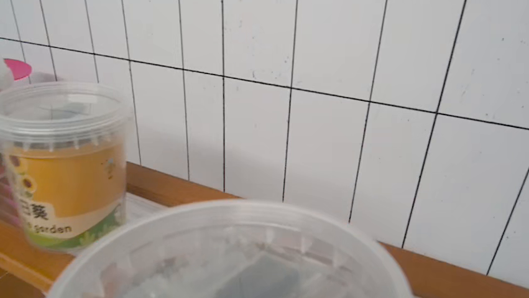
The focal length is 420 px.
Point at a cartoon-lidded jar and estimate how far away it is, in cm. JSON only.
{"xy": [55, 126], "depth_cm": 18.3}
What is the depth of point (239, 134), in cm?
47.5
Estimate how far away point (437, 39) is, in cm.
33.7
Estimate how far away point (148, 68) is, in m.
0.497
